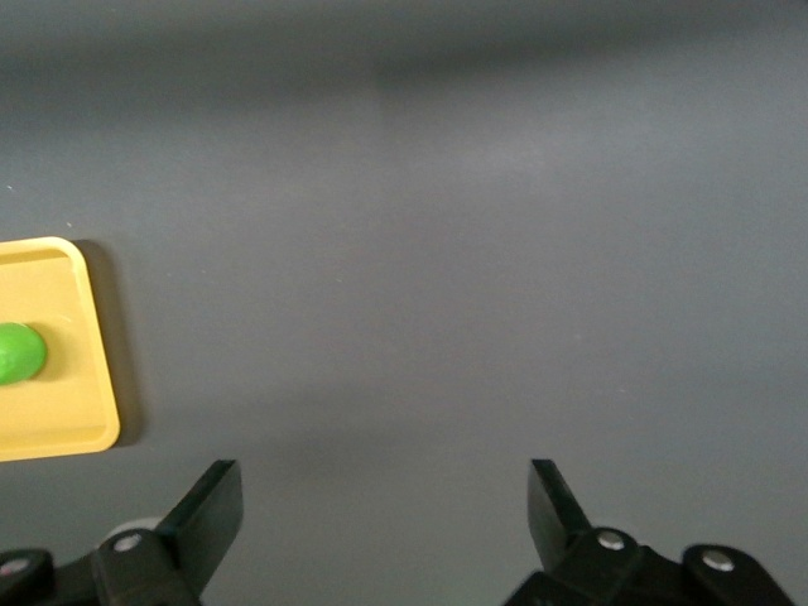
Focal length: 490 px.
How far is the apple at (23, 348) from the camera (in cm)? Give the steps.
True span ≈ 6.7 cm
Opposite edges: (23, 325), (23, 380)
Span in the image = 380 - 325 = 55 px
Depth = focal length * true span / span in the image = 490 * 6.7 / 55 = 59.7 cm
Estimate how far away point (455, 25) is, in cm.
53.1
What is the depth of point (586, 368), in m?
0.581
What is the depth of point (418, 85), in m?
0.542
